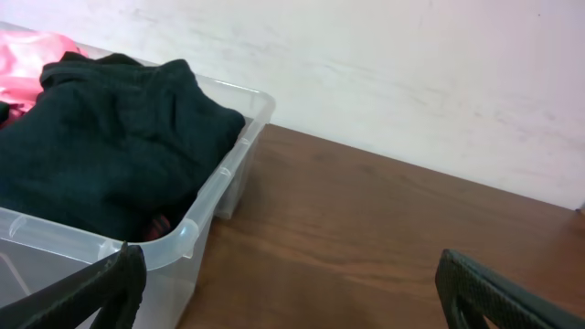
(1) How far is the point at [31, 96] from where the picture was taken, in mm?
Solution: That's 280 mm.
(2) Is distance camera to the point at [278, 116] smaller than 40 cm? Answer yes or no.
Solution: no
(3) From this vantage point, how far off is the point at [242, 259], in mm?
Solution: I'd estimate 313 mm.
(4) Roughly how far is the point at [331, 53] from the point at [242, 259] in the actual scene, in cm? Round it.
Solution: It's about 41 cm.
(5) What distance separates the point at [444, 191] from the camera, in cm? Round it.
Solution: It's roughly 55 cm from the lens.
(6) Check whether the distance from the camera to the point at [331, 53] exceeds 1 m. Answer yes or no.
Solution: no
